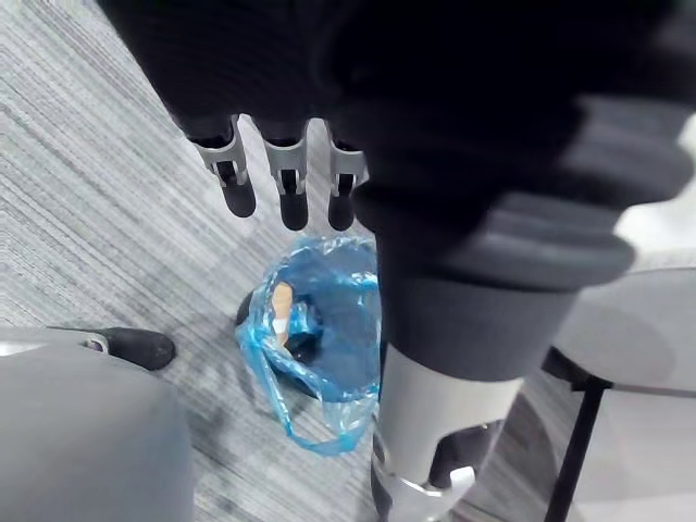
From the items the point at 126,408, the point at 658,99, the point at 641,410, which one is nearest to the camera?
the point at 658,99

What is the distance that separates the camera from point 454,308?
0.210 feet

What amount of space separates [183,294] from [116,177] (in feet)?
0.679

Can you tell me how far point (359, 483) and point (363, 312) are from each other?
0.387 meters

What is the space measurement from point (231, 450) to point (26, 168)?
1.734 feet

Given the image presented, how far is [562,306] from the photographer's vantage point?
6.5 centimetres

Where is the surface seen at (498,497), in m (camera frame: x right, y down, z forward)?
(0.351, 0.556, 0.809)

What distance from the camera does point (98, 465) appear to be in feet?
0.496

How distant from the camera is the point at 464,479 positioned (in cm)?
9.9

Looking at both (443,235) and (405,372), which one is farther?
(405,372)

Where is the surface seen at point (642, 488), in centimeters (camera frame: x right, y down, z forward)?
(71.0, 53.9, 80.3)

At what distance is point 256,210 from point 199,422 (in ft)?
1.231

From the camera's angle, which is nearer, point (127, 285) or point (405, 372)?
point (405, 372)

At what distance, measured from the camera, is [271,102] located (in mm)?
70

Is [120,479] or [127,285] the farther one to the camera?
[127,285]

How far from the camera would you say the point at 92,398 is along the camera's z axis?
190 mm

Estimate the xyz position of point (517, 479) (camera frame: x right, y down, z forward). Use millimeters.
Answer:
(416, 535, 849)

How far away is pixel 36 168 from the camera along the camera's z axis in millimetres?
471

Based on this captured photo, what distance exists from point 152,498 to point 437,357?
0.191 m

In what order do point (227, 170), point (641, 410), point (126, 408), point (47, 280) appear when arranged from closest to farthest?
1. point (227, 170)
2. point (126, 408)
3. point (47, 280)
4. point (641, 410)

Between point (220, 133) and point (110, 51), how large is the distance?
0.639 meters

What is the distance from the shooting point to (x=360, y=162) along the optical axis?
0.115m

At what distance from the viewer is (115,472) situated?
157 millimetres
